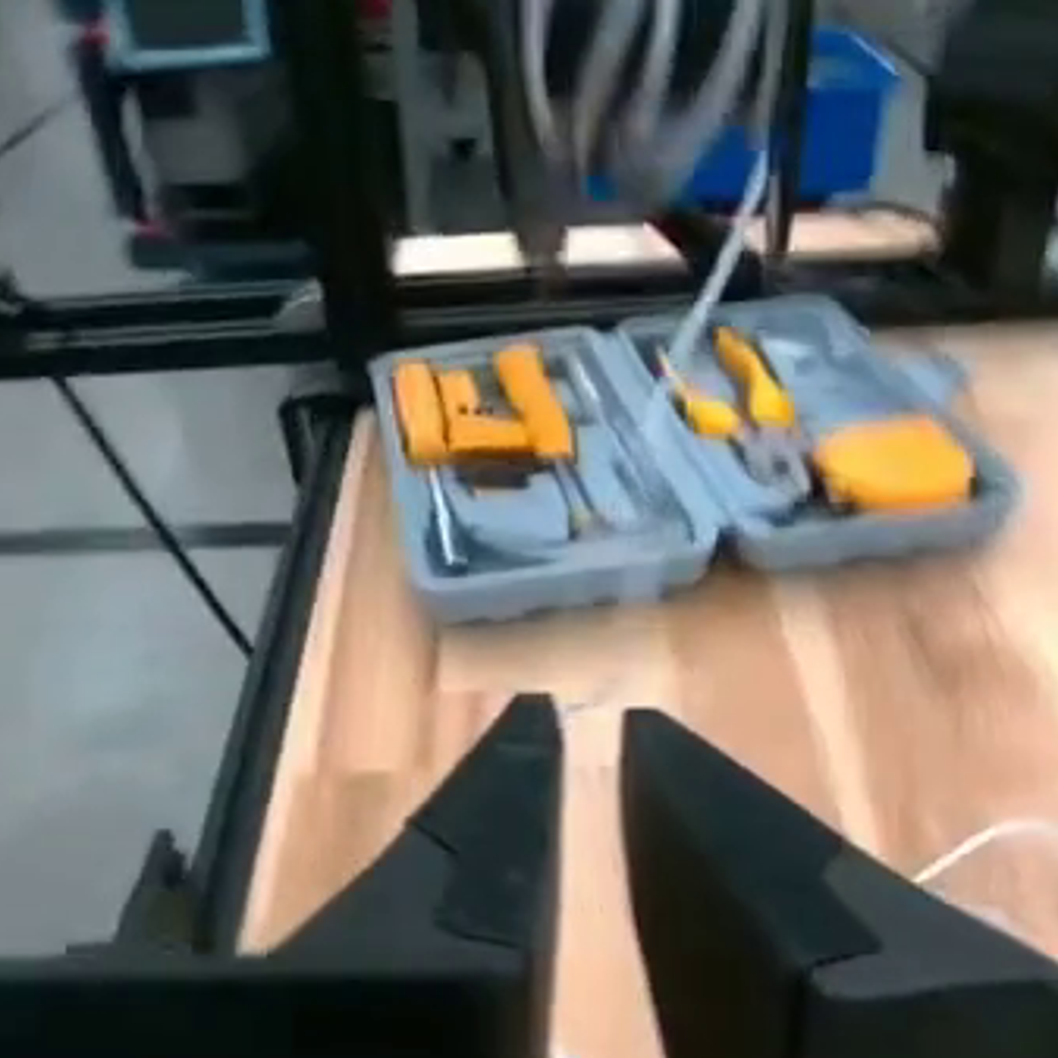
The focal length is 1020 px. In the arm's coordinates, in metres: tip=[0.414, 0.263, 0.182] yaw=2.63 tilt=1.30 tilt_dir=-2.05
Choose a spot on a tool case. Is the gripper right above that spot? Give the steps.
Tool case: at (601, 532)
Where the gripper would land: below the picture
Error right in the picture ~ 0.011 m
Error up in the picture ~ 0.262 m
Picture right, in the arm's axes = (cos(yaw), sin(yaw)) = (cos(2.63), sin(2.63)) = (-0.872, 0.490)
Picture up, in the arm's axes = (-sin(yaw), cos(yaw)) = (-0.490, -0.872)
Move = error right * picture right + error up * picture up = 0.011 * (-0.872, 0.490) + 0.262 * (-0.490, -0.872) = (-0.138, -0.223) m
Target = tip + move = (0.414, 0.263) + (-0.138, -0.223) = (0.276, 0.040) m
Length of the move = sqrt((-0.138)**2 + (-0.223)**2) = 0.262 m
Lined up (within 0.02 m)? 0.262 >= 0.02, so no
